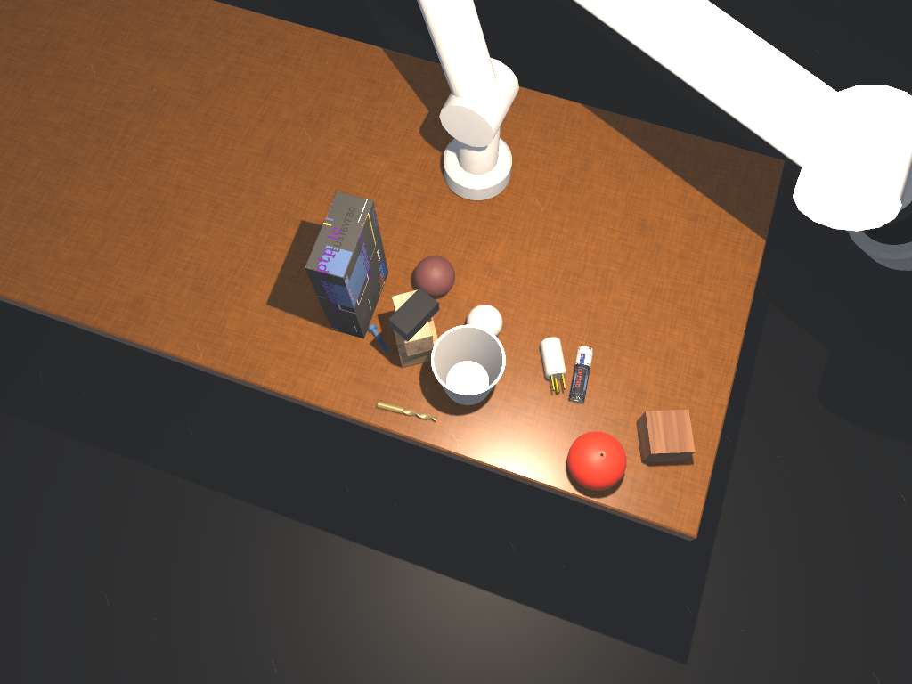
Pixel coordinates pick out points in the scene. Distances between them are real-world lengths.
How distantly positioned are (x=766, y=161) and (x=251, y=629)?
50.28 inches

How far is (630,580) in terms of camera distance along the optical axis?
154.5 centimetres

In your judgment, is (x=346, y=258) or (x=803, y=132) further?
(x=346, y=258)

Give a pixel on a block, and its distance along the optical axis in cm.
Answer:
[665,435], 81.2 cm

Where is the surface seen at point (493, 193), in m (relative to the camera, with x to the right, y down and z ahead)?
(0.049, -0.191, 0.962)

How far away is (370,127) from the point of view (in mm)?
1013

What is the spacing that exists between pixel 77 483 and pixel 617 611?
46.41 inches

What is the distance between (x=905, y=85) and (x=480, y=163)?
163.3 centimetres

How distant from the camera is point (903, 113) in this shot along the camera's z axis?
0.494m

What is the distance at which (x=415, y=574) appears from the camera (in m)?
1.552

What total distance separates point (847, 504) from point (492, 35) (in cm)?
146.7

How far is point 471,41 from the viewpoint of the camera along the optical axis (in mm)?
754

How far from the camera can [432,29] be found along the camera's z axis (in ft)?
2.438

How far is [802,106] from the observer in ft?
1.652

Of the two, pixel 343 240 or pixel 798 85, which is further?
pixel 343 240

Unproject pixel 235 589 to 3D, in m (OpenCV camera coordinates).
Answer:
(-0.455, 0.510, 1.544)

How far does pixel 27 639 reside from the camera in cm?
151.2

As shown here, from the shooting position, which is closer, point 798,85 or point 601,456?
point 798,85
